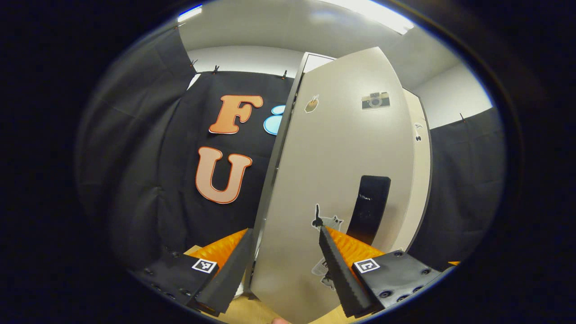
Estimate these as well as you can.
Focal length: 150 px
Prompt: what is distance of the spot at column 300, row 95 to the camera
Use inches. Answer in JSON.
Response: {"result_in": 13.0}

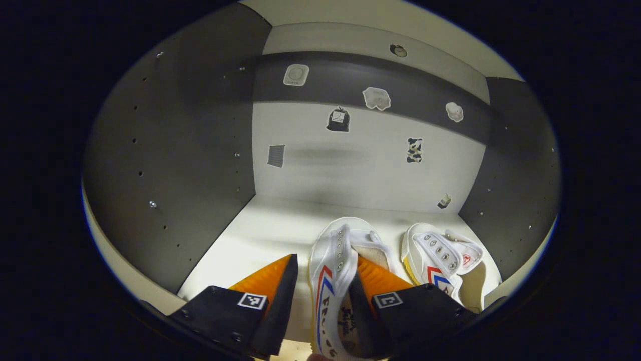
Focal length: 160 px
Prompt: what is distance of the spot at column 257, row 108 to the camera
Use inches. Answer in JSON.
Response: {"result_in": 9.4}

